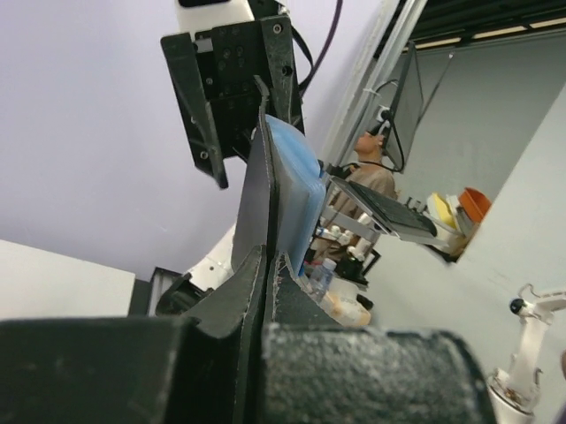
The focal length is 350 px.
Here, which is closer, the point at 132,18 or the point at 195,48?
the point at 195,48

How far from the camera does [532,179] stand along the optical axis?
2.286 meters

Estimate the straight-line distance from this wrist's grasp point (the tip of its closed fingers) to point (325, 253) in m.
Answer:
1.381

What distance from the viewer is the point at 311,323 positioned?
0.242 ft

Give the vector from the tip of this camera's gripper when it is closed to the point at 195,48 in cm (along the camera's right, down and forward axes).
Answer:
(-5.8, -14.1, 10.5)

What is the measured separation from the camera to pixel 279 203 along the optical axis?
0.139 meters

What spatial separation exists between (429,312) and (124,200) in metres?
2.435

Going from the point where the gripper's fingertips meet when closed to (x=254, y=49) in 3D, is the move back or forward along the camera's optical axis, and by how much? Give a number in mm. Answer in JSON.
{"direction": "forward", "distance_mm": 114}

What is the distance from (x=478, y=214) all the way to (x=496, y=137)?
0.748m

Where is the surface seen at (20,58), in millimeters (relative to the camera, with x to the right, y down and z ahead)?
(-487, -295, 643)

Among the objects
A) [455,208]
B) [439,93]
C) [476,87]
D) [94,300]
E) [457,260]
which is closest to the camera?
[94,300]

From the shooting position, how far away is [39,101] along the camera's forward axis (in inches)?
26.43

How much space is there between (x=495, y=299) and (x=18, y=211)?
2.484 m

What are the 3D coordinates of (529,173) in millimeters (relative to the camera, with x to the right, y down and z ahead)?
(1676, -287, 2321)

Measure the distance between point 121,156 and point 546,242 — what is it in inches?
92.98

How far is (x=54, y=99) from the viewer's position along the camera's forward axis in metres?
0.677

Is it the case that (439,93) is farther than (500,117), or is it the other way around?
(439,93)

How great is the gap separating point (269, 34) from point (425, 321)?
2.724 metres

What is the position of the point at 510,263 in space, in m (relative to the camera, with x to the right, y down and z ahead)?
(1.471, 0.306, 2.204)

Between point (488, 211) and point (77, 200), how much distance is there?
262.7 cm

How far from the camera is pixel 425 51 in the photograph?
13.477 feet

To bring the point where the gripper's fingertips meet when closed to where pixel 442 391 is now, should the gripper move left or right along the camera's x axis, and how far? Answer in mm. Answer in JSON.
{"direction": "right", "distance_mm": 19}

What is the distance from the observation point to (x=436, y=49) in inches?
155.46

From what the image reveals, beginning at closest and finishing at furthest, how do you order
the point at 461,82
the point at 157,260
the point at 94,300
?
the point at 94,300 → the point at 157,260 → the point at 461,82

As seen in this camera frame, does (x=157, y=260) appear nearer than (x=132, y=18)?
No

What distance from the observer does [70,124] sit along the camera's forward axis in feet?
2.288

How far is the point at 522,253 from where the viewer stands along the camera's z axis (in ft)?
7.091
